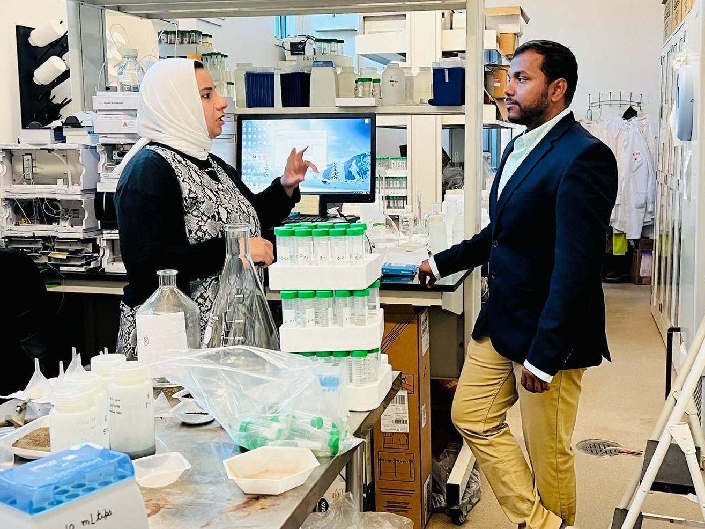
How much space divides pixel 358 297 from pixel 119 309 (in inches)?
85.7

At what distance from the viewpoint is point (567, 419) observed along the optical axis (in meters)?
2.27

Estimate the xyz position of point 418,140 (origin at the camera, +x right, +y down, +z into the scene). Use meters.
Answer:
(0.47, -0.88, 5.40)

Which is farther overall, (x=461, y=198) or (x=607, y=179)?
(x=461, y=198)

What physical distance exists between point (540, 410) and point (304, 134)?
5.54 feet

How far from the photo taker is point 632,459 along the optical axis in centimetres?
344

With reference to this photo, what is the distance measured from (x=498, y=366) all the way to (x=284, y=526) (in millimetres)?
1400

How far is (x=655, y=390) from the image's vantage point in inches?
175

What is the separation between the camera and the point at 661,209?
17.8ft

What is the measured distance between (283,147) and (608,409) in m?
2.28

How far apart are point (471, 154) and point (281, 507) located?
202cm

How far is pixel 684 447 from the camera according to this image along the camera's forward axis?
204 centimetres

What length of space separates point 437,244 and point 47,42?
216cm

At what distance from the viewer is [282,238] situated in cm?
160

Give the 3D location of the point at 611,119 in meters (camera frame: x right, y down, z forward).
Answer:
(2.70, -1.51, 7.91)

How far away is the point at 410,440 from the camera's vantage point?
2767 millimetres

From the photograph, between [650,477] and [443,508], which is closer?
[650,477]

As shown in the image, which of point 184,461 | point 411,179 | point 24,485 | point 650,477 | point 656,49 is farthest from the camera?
point 656,49

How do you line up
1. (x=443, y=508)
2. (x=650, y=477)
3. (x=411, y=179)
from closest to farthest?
(x=650, y=477) → (x=443, y=508) → (x=411, y=179)

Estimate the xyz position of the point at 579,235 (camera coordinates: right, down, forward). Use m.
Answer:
(0.62, -0.08, 2.07)

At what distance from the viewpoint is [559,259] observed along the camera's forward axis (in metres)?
2.10

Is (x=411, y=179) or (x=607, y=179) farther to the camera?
(x=411, y=179)

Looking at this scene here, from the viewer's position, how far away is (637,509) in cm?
204
